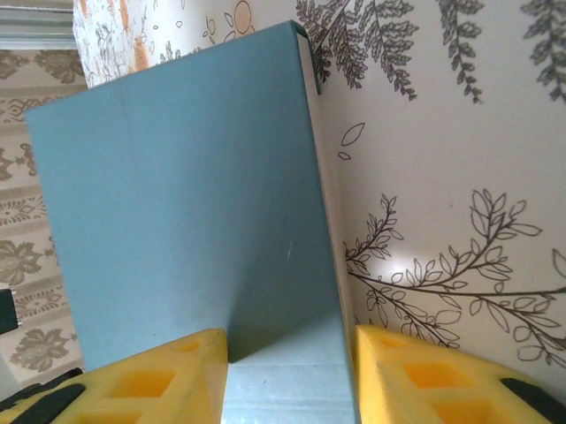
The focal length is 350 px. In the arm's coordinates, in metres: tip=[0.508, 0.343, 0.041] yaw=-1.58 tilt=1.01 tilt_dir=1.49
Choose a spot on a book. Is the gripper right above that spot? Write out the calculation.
Book: at (187, 181)
Spot straight below the gripper: (289, 343)
Error right in the picture: about -0.025 m
Error up in the picture: about 0.042 m
Picture right, in the arm's axes = (cos(yaw), sin(yaw)) = (cos(-1.58), sin(-1.58)) = (-0.009, -1.000)
Picture up, in the arm's axes = (-sin(yaw), cos(yaw)) = (1.000, -0.009)
Move = error right * picture right + error up * picture up = -0.025 * (-0.009, -1.000) + 0.042 * (1.000, -0.009) = (0.042, 0.025) m
New position = tip + move = (0.508, 0.343) + (0.042, 0.025) = (0.550, 0.368) m
Distance to move = sqrt(0.042^2 + 0.025^2) = 0.049 m
Lined up (within 0.02 m)? 0.049 >= 0.02, so no
